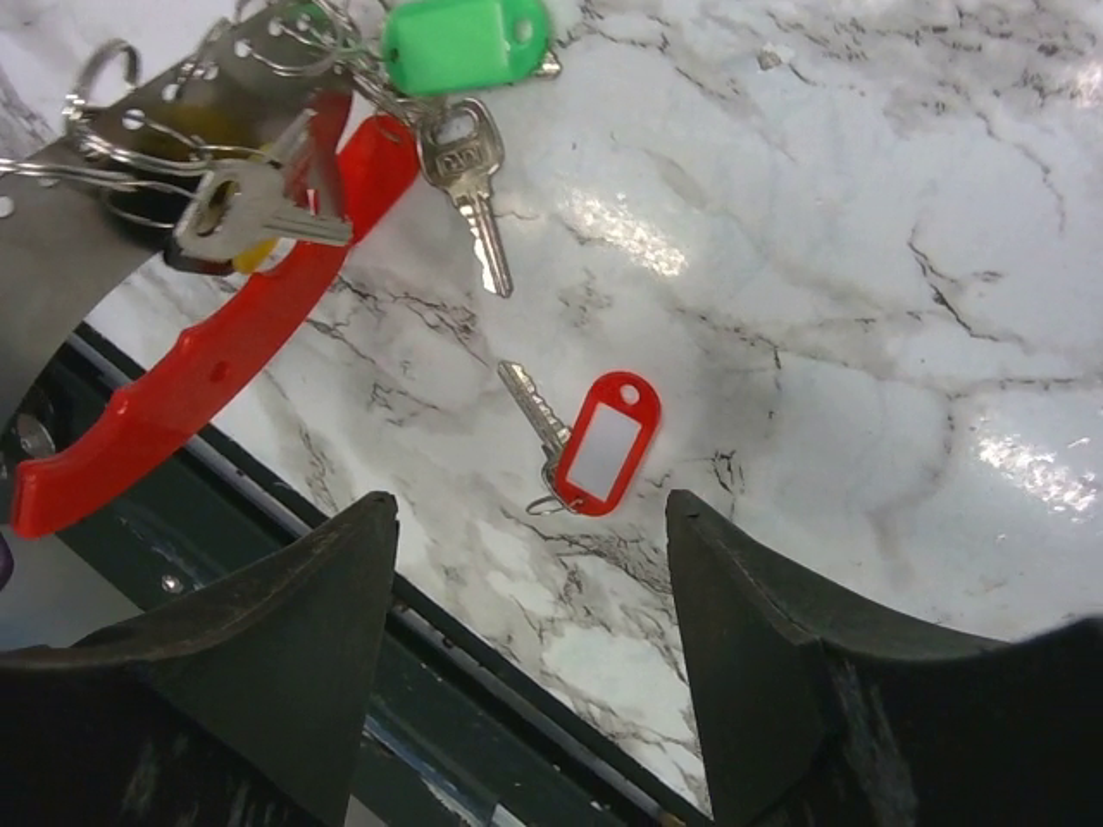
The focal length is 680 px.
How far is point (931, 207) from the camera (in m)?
0.14
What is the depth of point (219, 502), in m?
0.31
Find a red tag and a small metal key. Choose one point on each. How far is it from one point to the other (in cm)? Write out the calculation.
Red tag: pixel (623, 409), depth ≈ 19.5 cm
Small metal key: pixel (554, 435), depth ≈ 20.9 cm
Difference across the image ≈ 2.1 cm
Depth difference = 20.9 - 19.5 = 1.4 cm
Total distance = √(difference across the image² + depth difference²) = √(2.1² + 1.4²) = 2.5 cm
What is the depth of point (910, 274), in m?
0.15
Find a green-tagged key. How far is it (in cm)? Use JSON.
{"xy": [445, 47], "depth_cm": 16.6}
